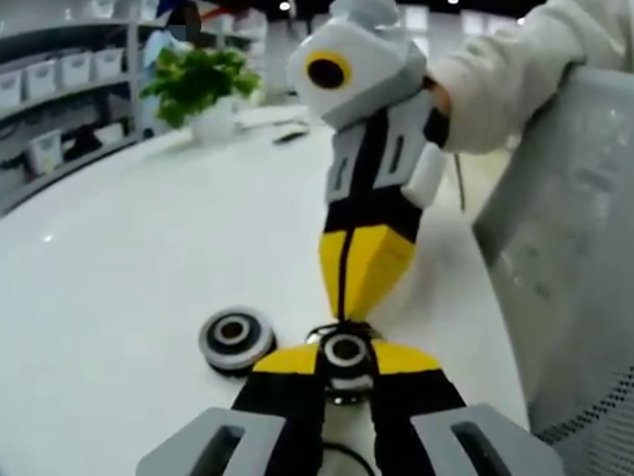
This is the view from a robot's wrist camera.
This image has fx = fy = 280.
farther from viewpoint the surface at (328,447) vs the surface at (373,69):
The surface at (373,69).
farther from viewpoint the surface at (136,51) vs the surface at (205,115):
The surface at (136,51).
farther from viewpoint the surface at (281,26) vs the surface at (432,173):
The surface at (281,26).
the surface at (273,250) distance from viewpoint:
24.0 cm.
